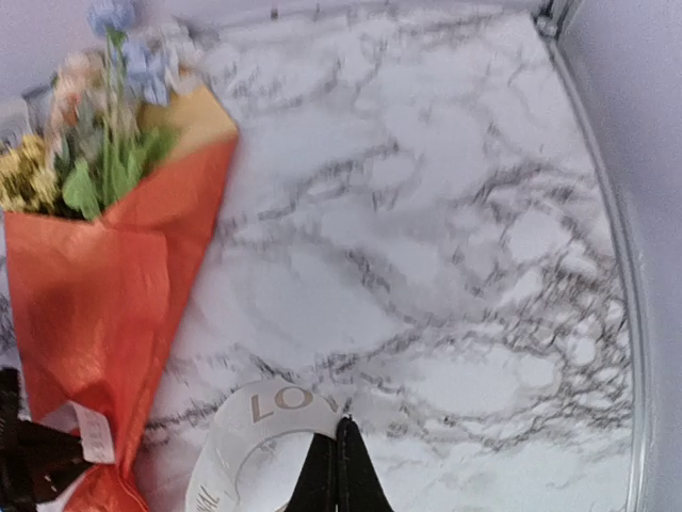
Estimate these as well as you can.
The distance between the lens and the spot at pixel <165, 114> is 32.6 centimeters.
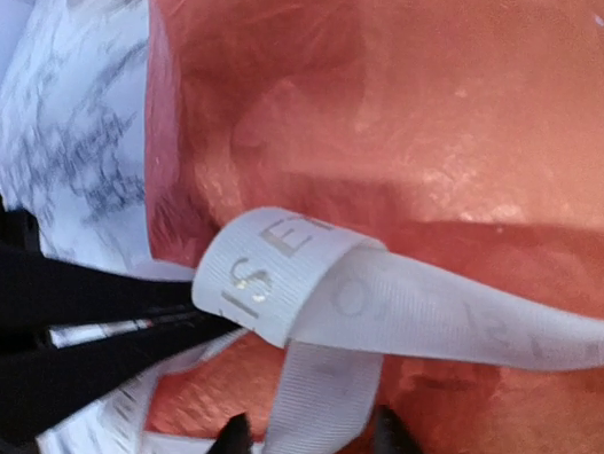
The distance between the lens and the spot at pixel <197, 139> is 11.3 centimeters.
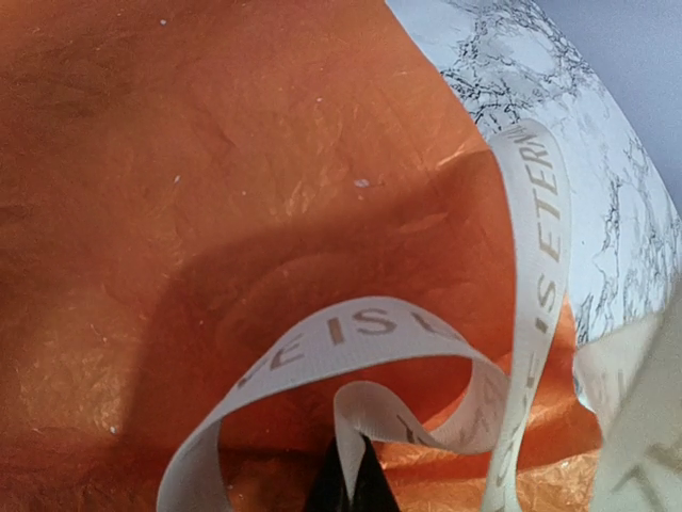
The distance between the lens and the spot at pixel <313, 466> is 8.3 centimeters.
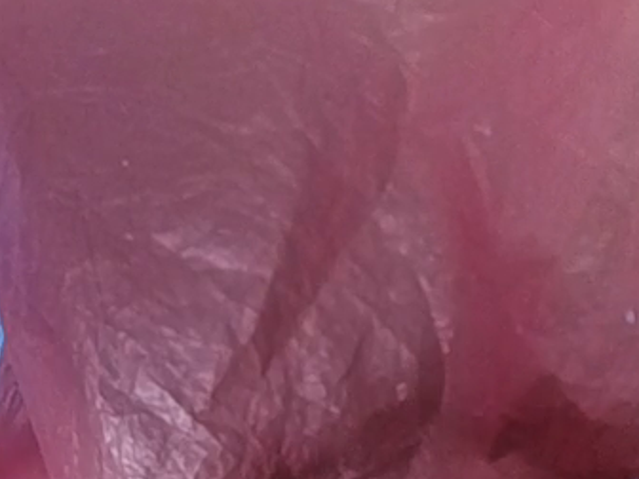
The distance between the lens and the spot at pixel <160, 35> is 12.0 centimeters.
